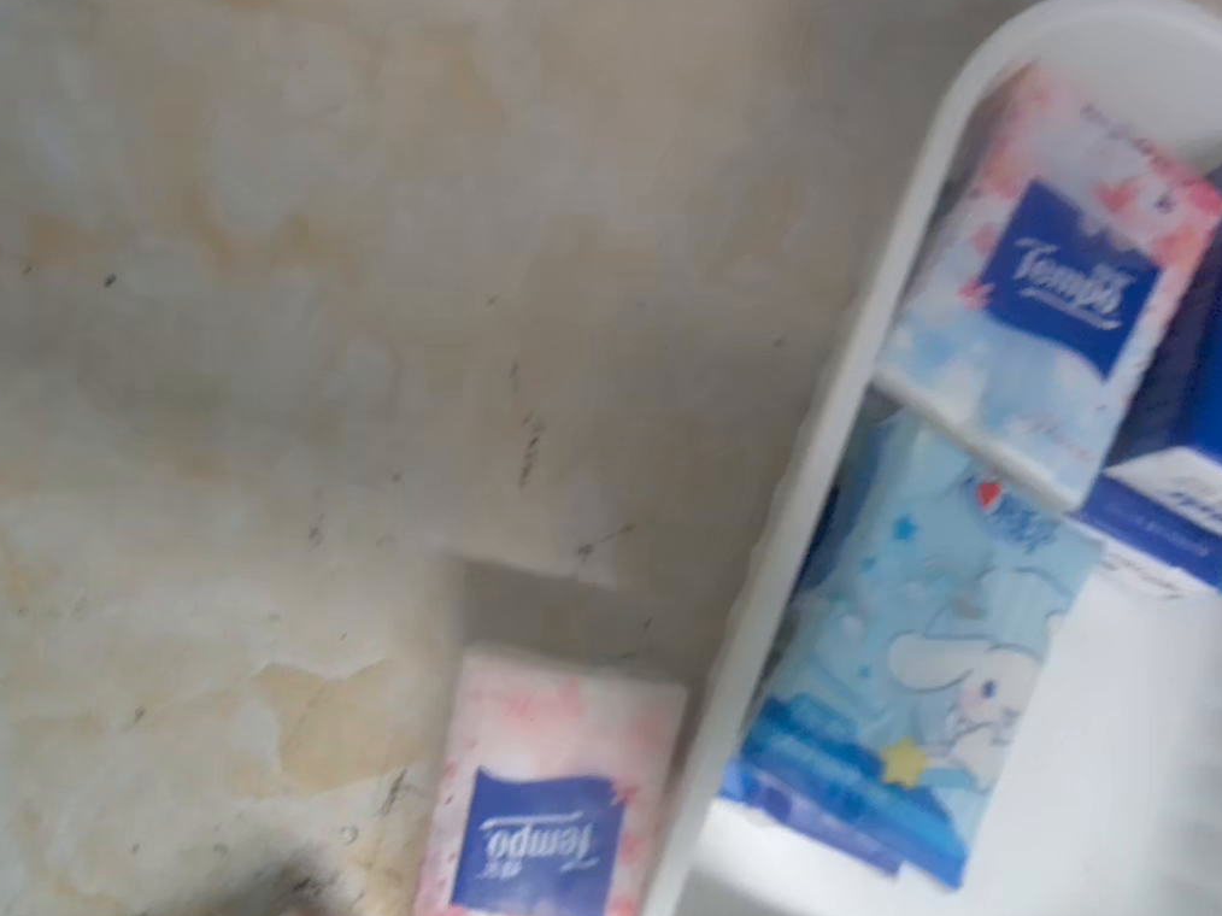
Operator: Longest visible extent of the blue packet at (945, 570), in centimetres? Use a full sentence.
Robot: Based on the photo, the length of the blue packet at (945, 570) is estimated at 7.1 centimeters.
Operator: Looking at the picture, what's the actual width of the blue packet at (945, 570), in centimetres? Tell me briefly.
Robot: The blue packet at (945, 570) is approximately 4.8 centimeters in width.
